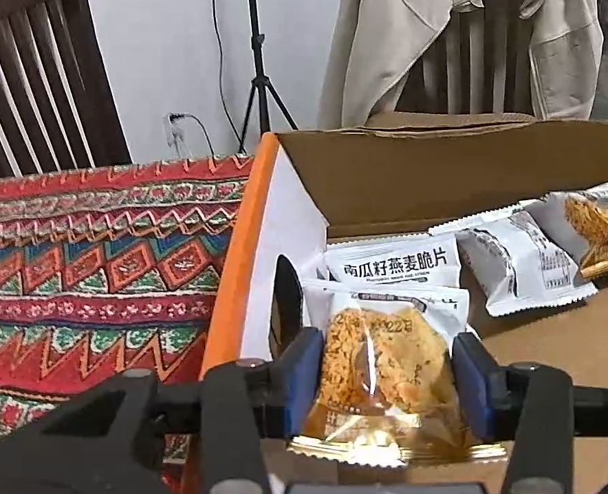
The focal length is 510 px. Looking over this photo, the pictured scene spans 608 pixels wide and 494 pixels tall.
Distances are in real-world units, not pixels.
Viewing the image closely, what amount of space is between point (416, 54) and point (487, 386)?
0.951m

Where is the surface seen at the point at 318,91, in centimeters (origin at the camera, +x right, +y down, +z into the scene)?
(3.8, -50.0, 161.6)

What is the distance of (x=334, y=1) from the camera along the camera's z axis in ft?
4.831

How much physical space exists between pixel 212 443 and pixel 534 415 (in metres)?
0.054

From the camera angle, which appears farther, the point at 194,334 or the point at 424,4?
the point at 424,4

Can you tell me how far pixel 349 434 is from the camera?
0.423ft

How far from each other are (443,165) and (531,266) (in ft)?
0.271

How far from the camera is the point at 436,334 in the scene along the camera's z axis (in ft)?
0.479

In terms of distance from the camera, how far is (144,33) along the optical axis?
109.0 cm

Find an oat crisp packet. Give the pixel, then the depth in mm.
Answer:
(385, 363), 140 mm

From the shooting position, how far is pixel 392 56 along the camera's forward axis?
942mm

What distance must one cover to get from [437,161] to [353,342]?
0.165 meters

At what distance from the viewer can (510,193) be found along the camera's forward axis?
11.17 inches

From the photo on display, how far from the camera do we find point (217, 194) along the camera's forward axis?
0.373m

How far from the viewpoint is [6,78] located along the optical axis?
0.627 metres

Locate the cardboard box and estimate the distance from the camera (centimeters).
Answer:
(529, 158), 27.2 centimeters

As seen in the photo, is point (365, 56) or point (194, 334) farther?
point (365, 56)

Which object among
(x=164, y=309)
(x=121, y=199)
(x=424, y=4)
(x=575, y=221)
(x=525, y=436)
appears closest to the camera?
(x=525, y=436)

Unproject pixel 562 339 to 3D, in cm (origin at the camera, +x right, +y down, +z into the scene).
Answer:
(11.8, 4.5, 21.5)
